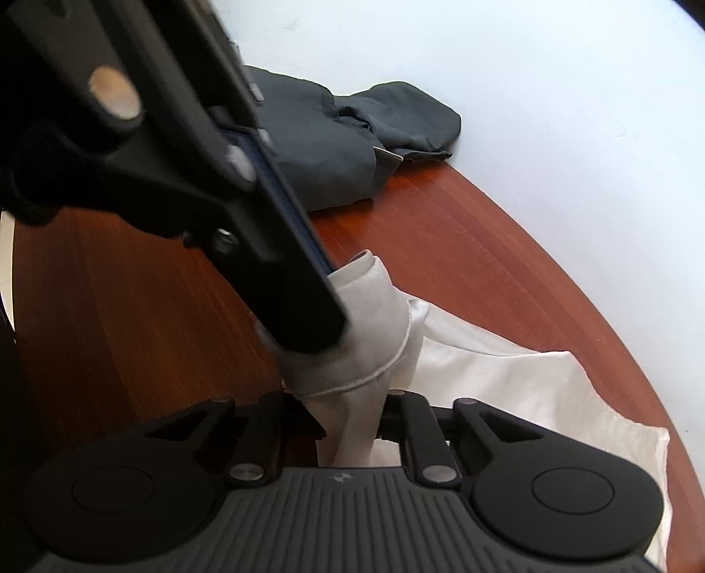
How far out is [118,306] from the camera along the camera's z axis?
0.245m

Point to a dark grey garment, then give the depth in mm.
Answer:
[335, 146], 327 mm

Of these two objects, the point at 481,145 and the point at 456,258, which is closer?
the point at 456,258

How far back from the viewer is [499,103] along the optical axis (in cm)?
50.2

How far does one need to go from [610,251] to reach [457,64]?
477 mm

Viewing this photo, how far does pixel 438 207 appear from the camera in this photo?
46.8 cm

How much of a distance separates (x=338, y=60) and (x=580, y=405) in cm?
93.8

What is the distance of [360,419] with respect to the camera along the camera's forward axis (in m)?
0.089

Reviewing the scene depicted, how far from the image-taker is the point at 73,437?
0.561 feet

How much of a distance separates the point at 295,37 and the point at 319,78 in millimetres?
205

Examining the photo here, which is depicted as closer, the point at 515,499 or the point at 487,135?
the point at 515,499

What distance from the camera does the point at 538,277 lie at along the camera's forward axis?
1.447 feet

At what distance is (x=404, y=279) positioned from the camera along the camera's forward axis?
0.352 metres

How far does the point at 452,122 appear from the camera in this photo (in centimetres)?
54.6

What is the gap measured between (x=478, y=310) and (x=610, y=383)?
10.40 inches

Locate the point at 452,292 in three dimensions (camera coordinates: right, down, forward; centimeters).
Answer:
(12.7, -0.9, 36.1)

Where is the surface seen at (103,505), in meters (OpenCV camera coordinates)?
(-0.042, 0.037, 0.039)

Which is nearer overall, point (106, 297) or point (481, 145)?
point (106, 297)
